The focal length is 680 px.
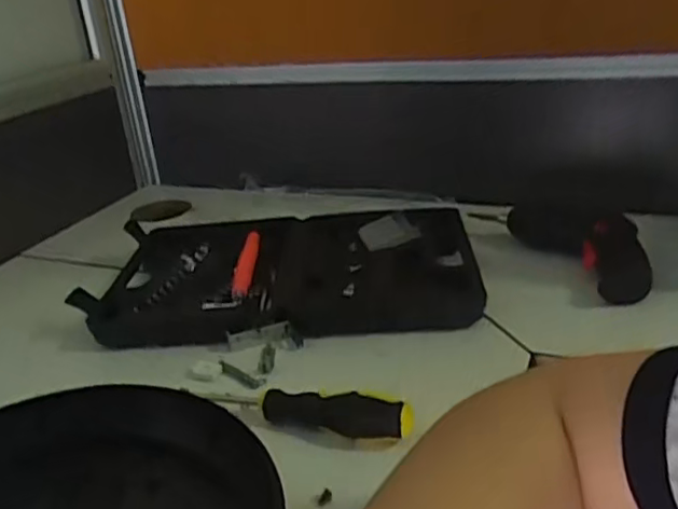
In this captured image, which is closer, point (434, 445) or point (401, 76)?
point (434, 445)

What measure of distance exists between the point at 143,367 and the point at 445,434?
0.323 metres

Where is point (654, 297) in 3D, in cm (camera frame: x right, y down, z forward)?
(26.2, 3.5, 56.8)

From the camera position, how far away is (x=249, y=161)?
3.701 ft

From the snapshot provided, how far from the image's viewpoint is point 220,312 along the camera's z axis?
57.2 centimetres

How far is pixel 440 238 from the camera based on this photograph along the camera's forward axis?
66.5cm

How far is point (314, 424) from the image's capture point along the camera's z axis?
1.483 feet

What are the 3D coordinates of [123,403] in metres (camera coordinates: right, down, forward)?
(-0.140, 0.097, 0.438)

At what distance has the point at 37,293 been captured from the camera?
71.0 centimetres

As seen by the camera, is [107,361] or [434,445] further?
[107,361]

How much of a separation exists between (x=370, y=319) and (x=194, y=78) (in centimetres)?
41.2

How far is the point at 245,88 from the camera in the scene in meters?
0.831

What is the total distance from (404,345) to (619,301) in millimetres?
184

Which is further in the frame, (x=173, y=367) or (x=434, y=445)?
(x=173, y=367)

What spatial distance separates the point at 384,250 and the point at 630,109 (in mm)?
323

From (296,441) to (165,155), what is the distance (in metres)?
0.801

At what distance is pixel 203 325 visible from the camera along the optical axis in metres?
0.563

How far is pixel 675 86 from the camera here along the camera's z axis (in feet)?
2.410

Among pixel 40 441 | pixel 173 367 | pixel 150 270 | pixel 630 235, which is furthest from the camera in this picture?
pixel 150 270

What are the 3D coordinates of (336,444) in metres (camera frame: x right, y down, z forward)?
(-0.001, 0.124, 0.442)

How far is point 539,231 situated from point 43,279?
1.730 feet

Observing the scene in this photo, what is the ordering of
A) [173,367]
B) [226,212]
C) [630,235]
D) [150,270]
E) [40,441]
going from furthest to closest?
[226,212] → [150,270] → [630,235] → [173,367] → [40,441]

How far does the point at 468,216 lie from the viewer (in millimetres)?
706
